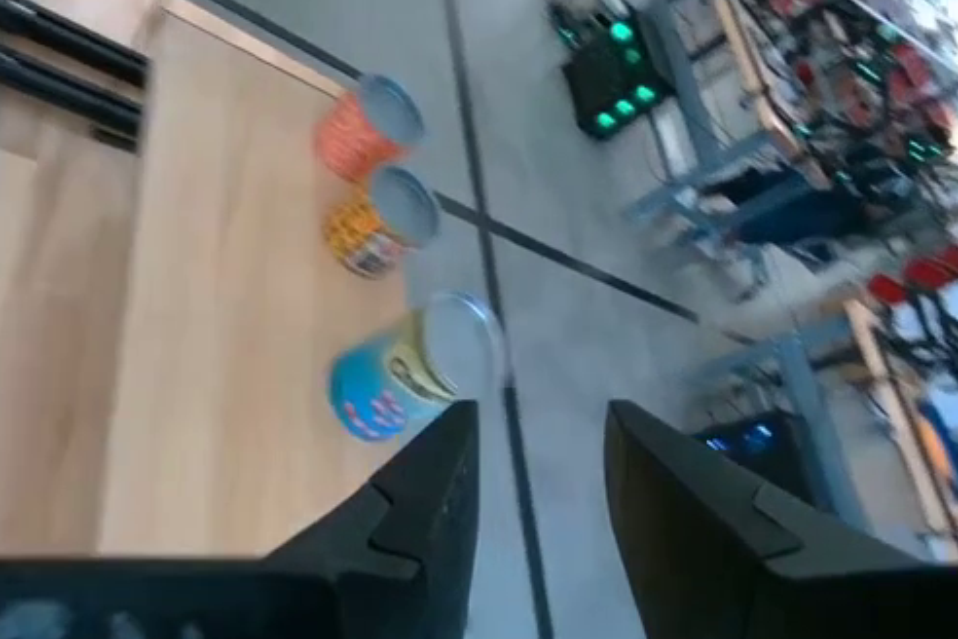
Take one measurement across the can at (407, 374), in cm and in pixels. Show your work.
True size ≈ 11.6 cm
Endpoints: (339, 416), (496, 322)
Size in the image = √((496 − 339)² + (416 − 322)²) = 183 px
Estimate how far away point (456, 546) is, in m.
0.08
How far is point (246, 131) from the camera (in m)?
0.44
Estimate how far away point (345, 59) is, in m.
2.30
